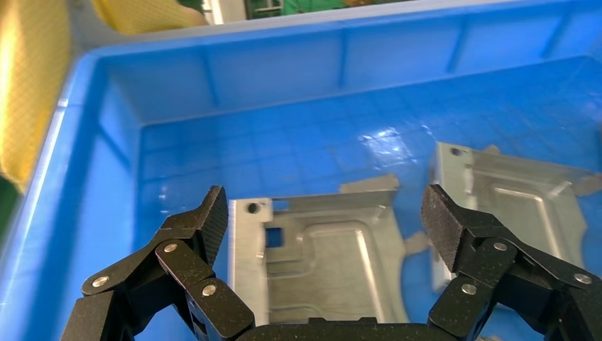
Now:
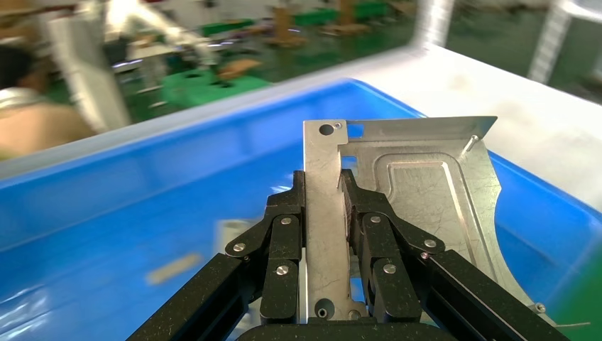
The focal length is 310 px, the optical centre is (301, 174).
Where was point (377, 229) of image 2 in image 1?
on the gripper
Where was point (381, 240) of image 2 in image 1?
on the gripper
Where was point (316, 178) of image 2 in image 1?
moved
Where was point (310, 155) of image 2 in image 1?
moved
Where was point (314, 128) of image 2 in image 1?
moved
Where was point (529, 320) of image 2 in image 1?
on the gripper
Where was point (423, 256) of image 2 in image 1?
on the gripper
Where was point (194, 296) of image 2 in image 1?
on the gripper
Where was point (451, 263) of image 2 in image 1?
on the gripper
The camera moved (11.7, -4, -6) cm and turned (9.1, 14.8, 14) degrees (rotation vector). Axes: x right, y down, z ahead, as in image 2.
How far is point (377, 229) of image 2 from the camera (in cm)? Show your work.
Same point in image 1: it moves with the camera, so can't triangulate
Depth ≈ 11.2 cm
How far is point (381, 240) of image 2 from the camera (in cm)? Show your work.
Same point in image 1: it moves with the camera, so can't triangulate
Depth ≈ 10.6 cm
